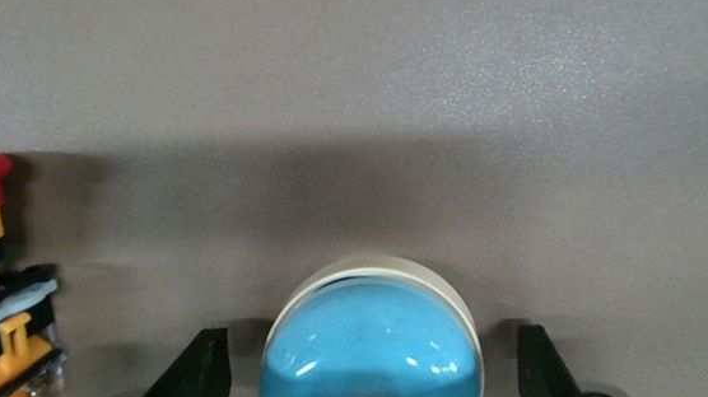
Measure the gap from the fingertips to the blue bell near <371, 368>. 4.7 cm.
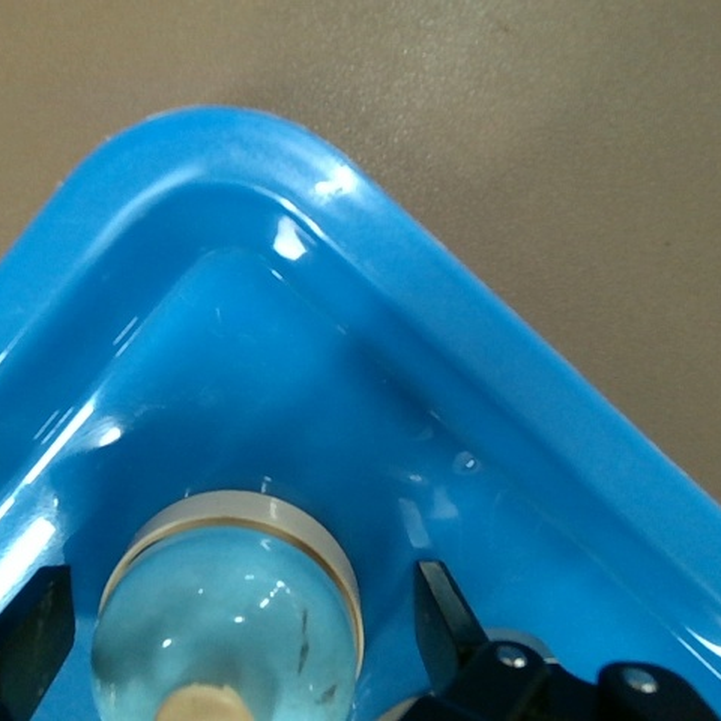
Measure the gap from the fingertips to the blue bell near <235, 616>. 5.2 cm.
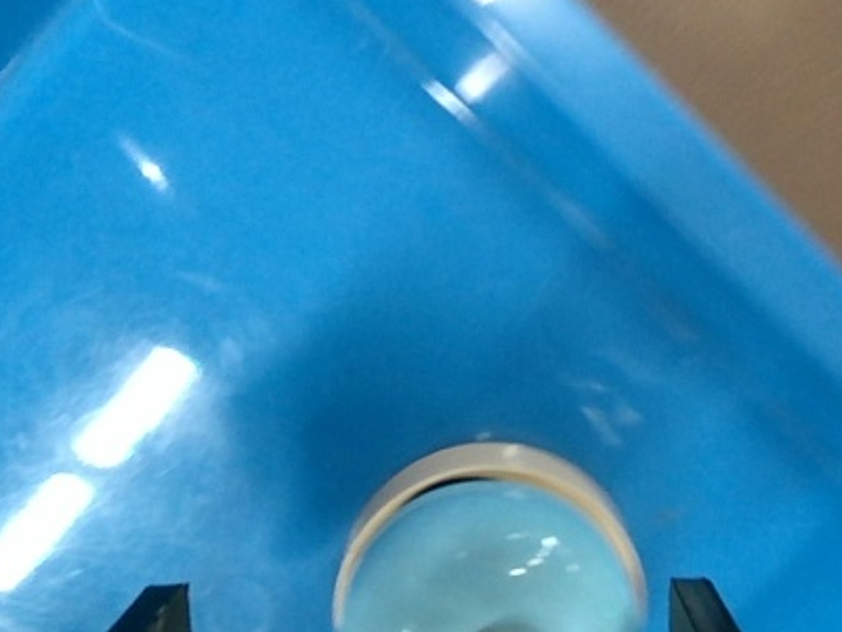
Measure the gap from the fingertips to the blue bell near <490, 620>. 2.0 cm.
